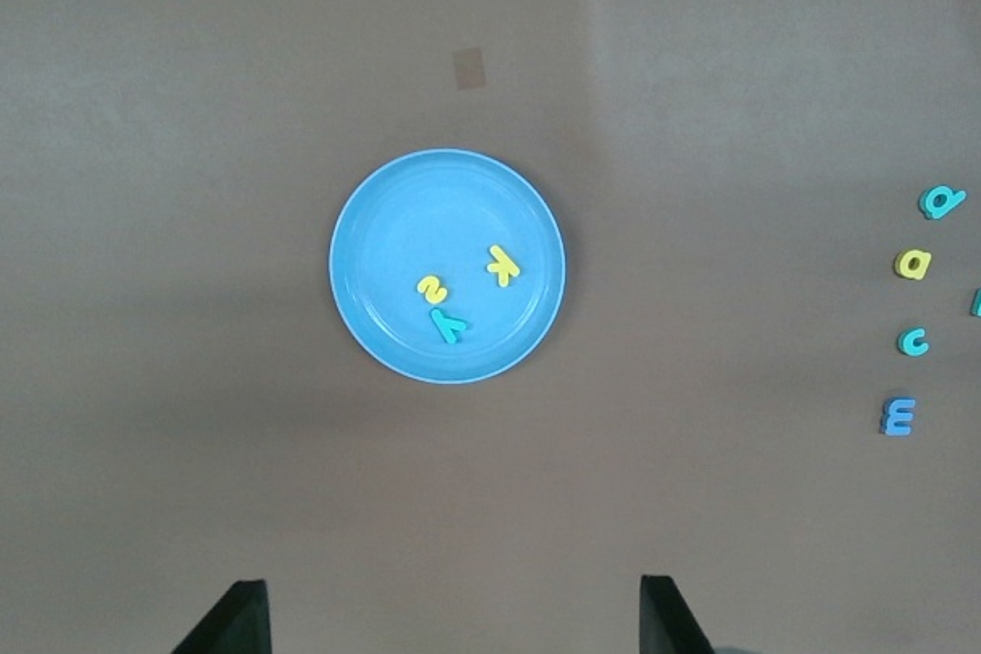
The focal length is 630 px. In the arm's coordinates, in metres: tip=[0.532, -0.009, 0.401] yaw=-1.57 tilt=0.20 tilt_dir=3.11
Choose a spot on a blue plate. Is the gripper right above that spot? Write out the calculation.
Blue plate: at (450, 222)
Where the gripper would land: (487, 293)
Gap right in the picture: about -0.030 m
Gap up in the picture: about 0.061 m
Picture right, in the arm's axes = (cos(yaw), sin(yaw)) = (cos(-1.57), sin(-1.57)) = (0.001, -1.000)
Picture up, in the arm's axes = (-sin(yaw), cos(yaw)) = (1.000, 0.001)
Move = gap right * picture right + gap up * picture up = -0.030 * (0.001, -1.000) + 0.061 * (1.000, 0.001) = (0.061, 0.030) m
New position = tip + move = (0.532, -0.009) + (0.061, 0.030) = (0.593, 0.021) m
Distance to move = sqrt(0.061^2 + 0.030^2) = 0.068 m
Lined up (within 0.02 m)? 0.068 >= 0.02, so no
